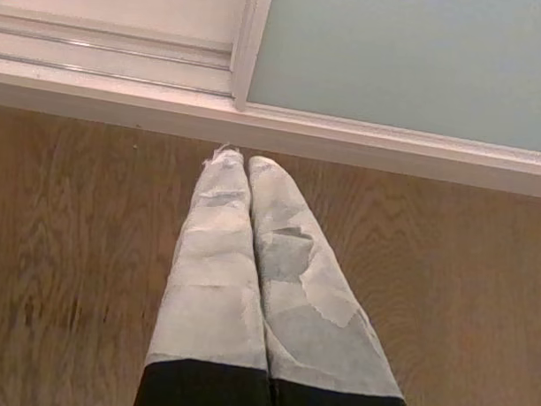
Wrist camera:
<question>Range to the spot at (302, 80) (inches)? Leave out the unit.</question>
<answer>27.2</answer>
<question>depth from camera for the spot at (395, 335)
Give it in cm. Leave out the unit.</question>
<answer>76.6</answer>
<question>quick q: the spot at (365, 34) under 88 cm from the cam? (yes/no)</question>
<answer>yes</answer>
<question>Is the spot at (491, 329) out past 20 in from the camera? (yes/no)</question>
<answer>yes</answer>
